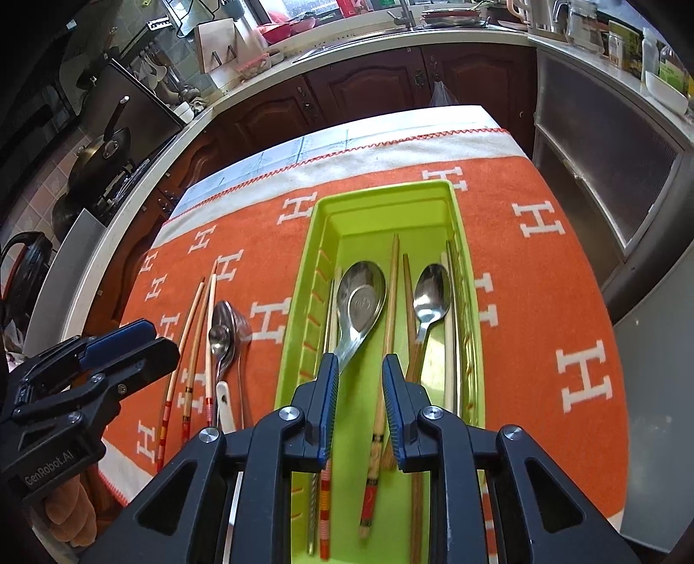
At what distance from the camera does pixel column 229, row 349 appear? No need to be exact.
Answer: 225 millimeters.
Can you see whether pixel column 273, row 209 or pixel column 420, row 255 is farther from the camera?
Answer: Pixel column 273, row 209.
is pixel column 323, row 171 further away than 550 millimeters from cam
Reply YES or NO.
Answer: NO.
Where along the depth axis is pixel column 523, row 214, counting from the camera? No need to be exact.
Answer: 212 millimeters.
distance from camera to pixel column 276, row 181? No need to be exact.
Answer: 359 millimeters.
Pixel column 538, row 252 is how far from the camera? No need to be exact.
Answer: 191 millimeters.
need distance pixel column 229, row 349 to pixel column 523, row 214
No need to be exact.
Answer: 309 millimeters.
